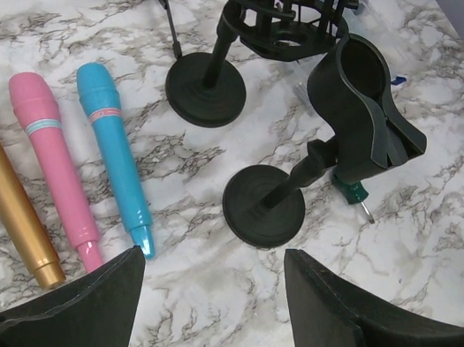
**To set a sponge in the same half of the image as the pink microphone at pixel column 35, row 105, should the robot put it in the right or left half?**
Left

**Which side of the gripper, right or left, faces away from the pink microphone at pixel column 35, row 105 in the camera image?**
Right

